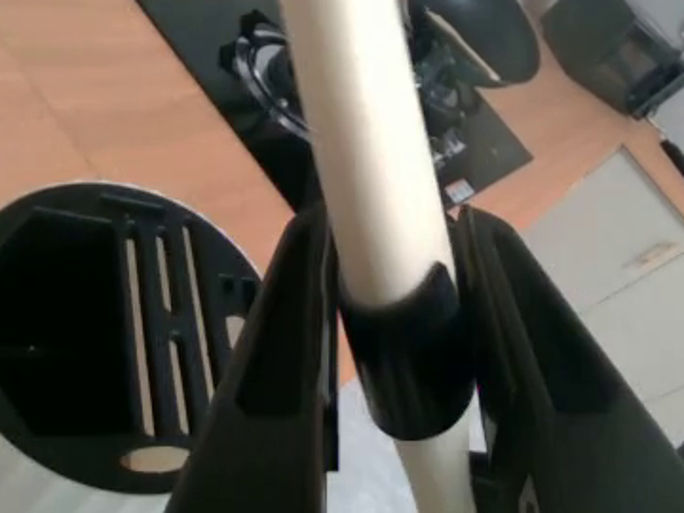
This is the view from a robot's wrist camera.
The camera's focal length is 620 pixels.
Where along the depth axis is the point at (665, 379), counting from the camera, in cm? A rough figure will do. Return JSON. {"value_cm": 171}
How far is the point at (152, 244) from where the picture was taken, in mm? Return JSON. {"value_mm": 272}
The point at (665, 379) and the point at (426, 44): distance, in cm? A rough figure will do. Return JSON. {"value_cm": 130}
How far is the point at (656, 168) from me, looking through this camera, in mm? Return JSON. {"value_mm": 1733}
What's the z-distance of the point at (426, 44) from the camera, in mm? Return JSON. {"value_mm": 906}
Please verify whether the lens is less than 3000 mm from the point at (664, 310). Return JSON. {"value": true}
